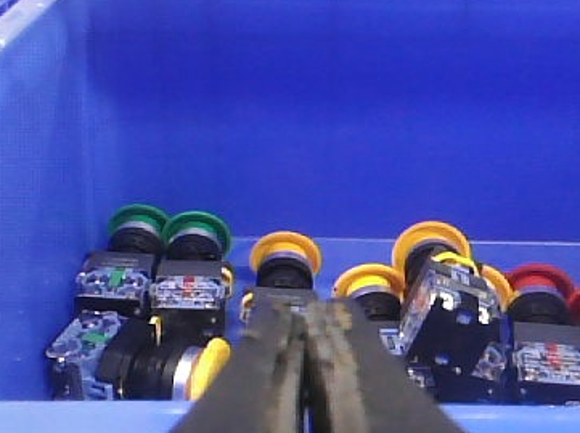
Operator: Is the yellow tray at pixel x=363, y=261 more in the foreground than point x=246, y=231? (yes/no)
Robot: Not in view
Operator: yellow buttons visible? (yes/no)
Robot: Yes
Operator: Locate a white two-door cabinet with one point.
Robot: Can't see any white two-door cabinet
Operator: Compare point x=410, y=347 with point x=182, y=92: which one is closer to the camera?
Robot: point x=410, y=347
